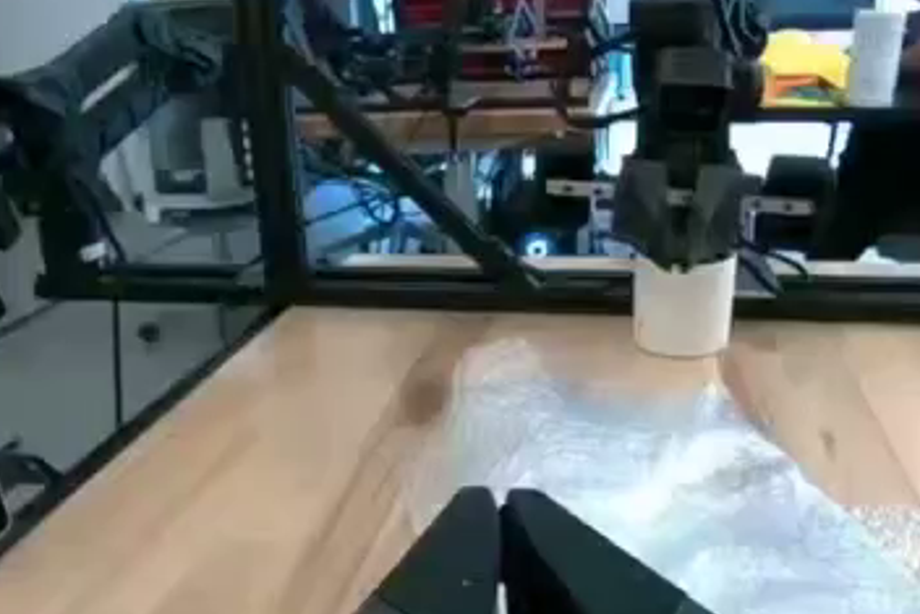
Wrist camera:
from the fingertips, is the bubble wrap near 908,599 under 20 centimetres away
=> No.
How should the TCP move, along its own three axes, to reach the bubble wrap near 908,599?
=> 20.8 centimetres to the right / 17.1 centimetres down / 23.6 centimetres forward.
